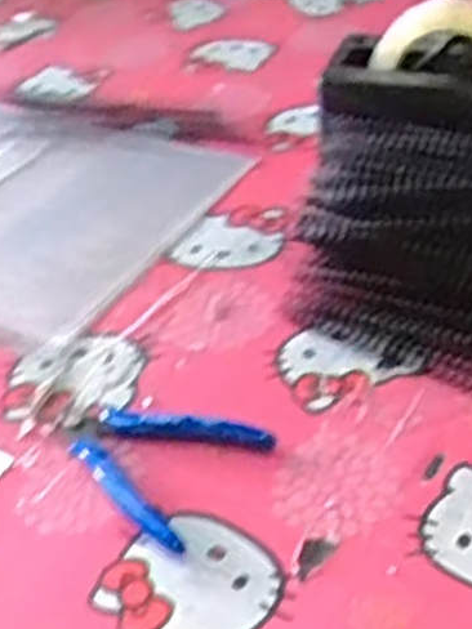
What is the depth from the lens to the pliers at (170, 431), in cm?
53.7
